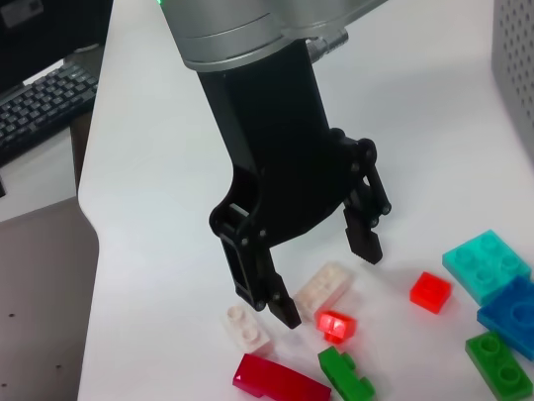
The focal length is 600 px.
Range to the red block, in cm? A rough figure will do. roughly 31 cm
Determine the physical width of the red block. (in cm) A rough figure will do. roughly 2 cm
